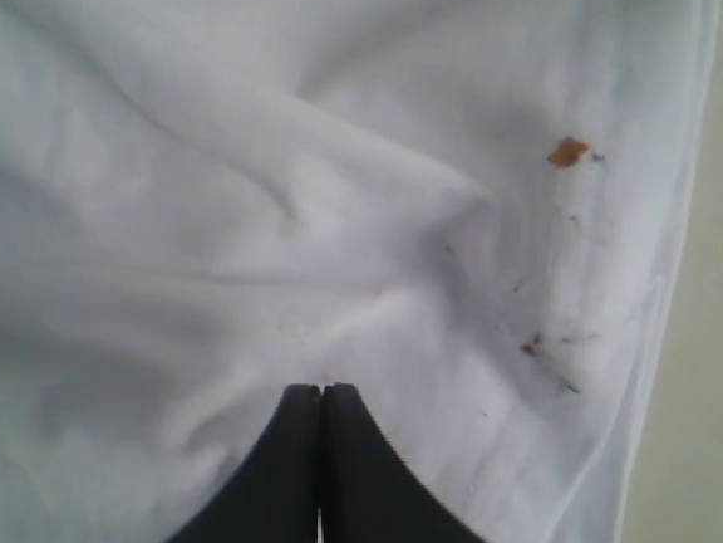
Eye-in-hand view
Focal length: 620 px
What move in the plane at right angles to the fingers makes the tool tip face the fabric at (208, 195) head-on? 3.3 cm to the left; 2.3 cm up.
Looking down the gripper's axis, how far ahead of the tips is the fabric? Around 8.6 cm.
